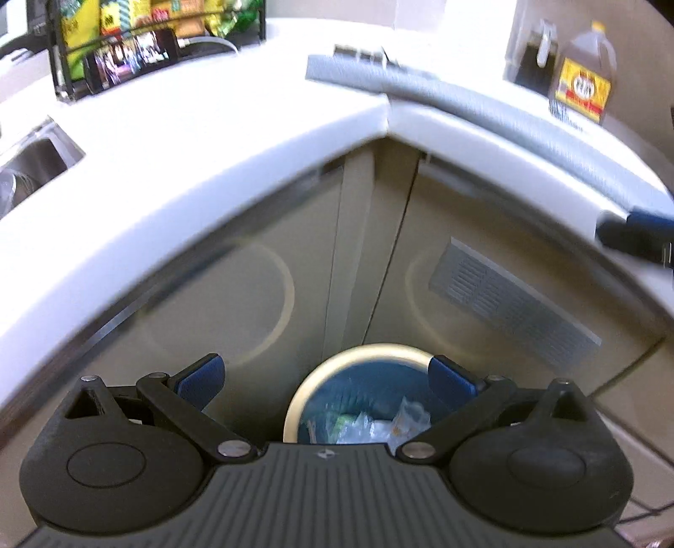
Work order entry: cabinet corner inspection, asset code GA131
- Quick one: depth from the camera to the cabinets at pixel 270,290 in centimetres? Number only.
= 29.1
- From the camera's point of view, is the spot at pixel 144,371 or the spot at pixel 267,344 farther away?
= spot at pixel 267,344
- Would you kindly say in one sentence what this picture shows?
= The picture shows a gripper's view of a kitchen-like corner, with a white counter above cabinets and a round bin on the floor.
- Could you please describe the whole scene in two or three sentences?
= A white countertop turns a corner above grey-beige cabinets, with a rack of colourful packages, a phone and some bottles on top. On the floor in the corner below is a round bin with crumpled clear plastic inside. Black gripper parts with blue pads fill the bottom of the view.
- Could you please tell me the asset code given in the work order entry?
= GA131
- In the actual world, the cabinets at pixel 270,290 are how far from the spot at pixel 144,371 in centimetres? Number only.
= 13.8
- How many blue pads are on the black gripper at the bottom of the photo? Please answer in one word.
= Two
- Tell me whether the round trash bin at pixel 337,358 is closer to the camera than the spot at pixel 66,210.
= no
